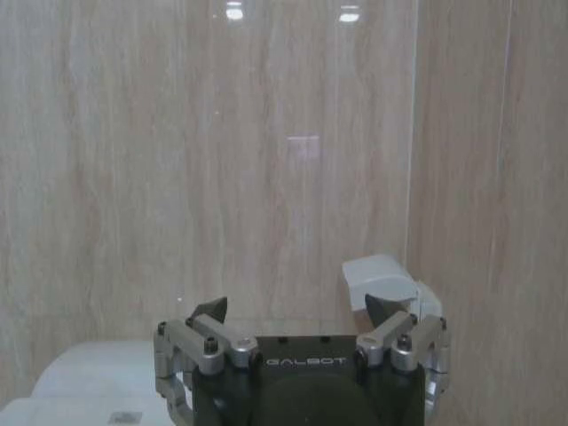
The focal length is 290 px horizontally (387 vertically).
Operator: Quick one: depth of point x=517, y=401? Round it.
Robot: 32 cm.
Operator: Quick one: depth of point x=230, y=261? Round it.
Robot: 63 cm.
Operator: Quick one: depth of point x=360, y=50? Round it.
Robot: 59 cm.
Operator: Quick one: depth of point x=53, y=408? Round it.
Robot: 41 cm.
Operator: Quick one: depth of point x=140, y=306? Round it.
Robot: 64 cm.
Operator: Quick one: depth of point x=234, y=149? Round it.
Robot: 60 cm.
